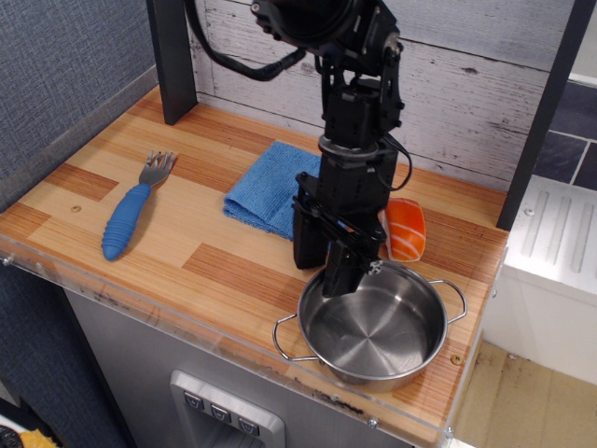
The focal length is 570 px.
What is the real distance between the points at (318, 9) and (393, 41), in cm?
9.2
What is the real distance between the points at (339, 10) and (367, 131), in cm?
10.7
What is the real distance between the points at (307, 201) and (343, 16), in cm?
17.3
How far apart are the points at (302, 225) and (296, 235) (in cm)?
1.3
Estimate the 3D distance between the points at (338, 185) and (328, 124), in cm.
4.0
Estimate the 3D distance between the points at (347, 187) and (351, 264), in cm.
5.3
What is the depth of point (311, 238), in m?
0.431
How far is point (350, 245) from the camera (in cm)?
37.7
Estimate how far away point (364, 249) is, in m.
0.380
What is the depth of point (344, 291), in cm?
41.1
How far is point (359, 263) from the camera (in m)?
0.378
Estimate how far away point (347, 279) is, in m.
0.406
